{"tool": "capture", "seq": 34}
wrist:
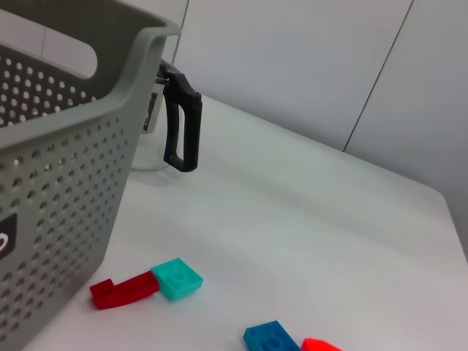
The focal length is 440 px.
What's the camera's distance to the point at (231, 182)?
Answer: 58.0 cm
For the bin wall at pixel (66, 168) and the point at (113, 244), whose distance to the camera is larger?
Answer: the point at (113, 244)
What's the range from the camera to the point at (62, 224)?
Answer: 24.6 cm
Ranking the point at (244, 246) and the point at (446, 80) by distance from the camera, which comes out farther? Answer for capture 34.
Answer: the point at (446, 80)
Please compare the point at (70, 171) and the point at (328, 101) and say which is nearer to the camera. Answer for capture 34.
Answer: the point at (70, 171)
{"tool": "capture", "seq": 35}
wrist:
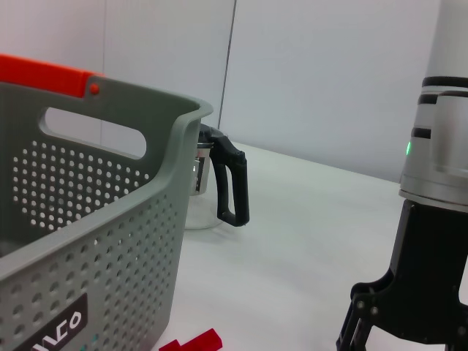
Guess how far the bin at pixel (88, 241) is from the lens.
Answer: 22.0 cm
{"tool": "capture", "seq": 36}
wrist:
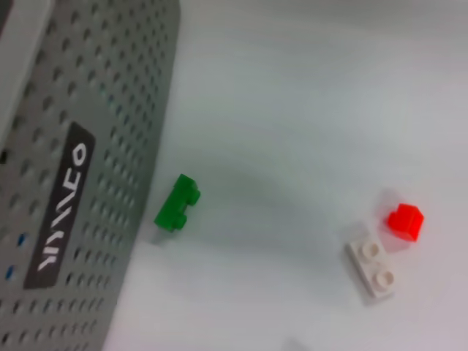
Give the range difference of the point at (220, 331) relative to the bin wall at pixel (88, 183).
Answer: 7.0 cm
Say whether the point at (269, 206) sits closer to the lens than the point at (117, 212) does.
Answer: no
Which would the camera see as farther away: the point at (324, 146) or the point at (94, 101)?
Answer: the point at (324, 146)
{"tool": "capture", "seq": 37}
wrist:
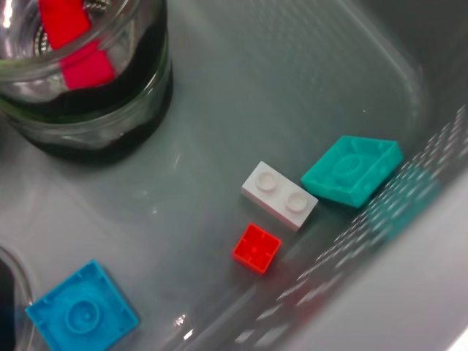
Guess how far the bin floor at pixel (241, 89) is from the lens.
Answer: 22.5 cm
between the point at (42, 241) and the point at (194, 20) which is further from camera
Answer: the point at (194, 20)
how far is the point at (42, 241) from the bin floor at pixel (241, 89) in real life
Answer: 11.8 cm
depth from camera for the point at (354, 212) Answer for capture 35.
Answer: 68.6 cm
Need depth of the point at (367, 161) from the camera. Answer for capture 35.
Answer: 87.7 cm
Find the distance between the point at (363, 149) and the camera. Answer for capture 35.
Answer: 87.1 cm
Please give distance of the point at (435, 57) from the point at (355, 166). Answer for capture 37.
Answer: 7.1 cm
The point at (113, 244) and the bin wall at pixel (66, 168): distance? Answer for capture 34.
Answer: 17.7 cm
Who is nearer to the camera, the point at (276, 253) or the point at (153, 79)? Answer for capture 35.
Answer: the point at (276, 253)
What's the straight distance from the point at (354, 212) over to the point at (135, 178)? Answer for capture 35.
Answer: 40.8 cm
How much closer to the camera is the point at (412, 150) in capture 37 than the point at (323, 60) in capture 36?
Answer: 6.9 cm
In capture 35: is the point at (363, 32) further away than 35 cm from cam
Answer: yes
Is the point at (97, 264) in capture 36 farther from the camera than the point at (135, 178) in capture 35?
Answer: no
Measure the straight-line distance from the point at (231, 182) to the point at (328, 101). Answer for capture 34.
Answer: 36.3 cm
